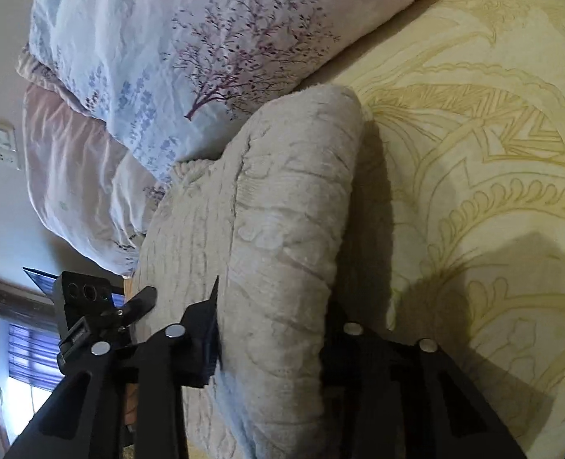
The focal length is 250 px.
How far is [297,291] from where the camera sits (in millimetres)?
78

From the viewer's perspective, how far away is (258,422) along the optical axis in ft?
0.206

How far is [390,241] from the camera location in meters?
0.104

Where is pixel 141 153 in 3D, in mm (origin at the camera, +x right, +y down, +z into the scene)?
(-159, -85, 248)

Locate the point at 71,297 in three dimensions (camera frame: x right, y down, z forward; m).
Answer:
(-0.234, 0.081, 0.205)

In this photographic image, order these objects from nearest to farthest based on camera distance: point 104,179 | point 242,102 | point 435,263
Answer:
point 435,263, point 242,102, point 104,179

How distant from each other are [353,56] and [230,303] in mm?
168

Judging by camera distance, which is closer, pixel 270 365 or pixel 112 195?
pixel 270 365

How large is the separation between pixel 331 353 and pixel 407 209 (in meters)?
0.066

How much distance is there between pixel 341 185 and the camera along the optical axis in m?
0.089

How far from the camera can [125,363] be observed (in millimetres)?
62

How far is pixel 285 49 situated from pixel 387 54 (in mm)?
65

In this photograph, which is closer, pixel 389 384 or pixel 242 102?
pixel 389 384

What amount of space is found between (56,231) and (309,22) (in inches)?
24.32

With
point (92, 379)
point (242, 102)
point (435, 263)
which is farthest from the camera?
point (242, 102)

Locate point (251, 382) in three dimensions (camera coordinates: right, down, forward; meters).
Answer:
(-0.009, 0.049, 0.070)

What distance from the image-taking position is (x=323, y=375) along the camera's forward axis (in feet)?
0.233

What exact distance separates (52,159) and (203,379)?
442 mm

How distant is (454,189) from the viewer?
8.4 centimetres

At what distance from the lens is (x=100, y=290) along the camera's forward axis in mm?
260

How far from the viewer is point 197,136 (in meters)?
0.204

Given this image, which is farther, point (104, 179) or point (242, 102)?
point (104, 179)

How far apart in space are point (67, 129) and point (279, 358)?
0.407 meters
